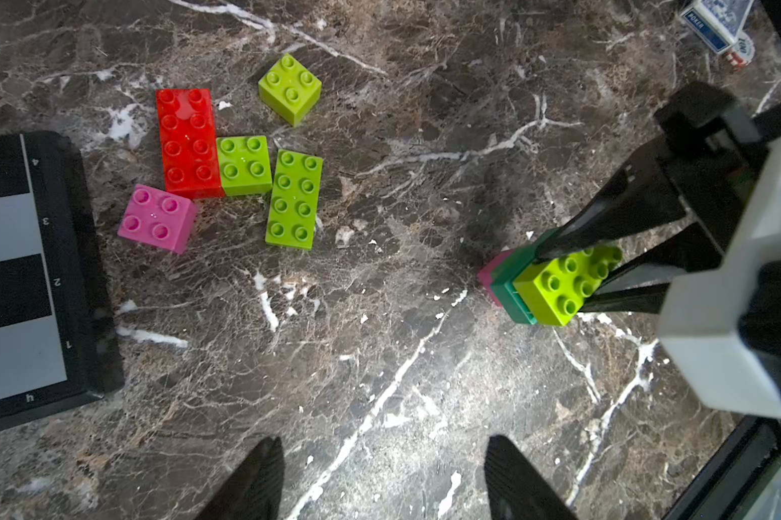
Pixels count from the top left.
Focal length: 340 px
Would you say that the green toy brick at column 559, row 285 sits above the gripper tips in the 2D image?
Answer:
yes
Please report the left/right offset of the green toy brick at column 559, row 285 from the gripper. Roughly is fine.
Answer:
right 103 millimeters
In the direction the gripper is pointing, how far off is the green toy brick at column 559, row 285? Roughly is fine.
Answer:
roughly 103 millimeters
